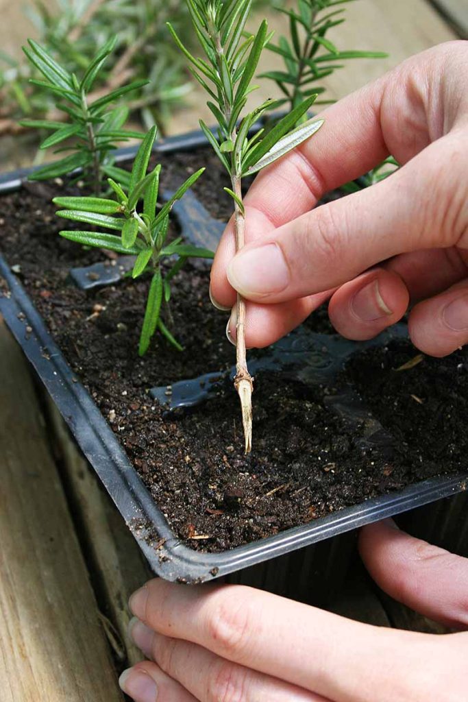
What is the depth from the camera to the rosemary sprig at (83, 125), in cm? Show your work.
Opposite edges: (105, 46), (105, 190)
True size parallel to the image plane ≈ 4.2 cm
Size in the image = 190 - 46 = 144 px
Focal length ≈ 1430 px
Distance from the camera = focal length · true size / size in the image = 1430 · 4.2 / 144 = 41.7 cm
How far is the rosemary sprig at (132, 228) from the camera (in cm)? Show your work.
Opposite edges: (79, 196), (180, 348)
True size parallel to the image plane ≈ 4.8 cm
Size in the image = √((180 - 79)² + (348 - 196)²) = 182 px
Distance from the camera = focal length · true size / size in the image = 1430 · 4.8 / 182 = 37.7 cm
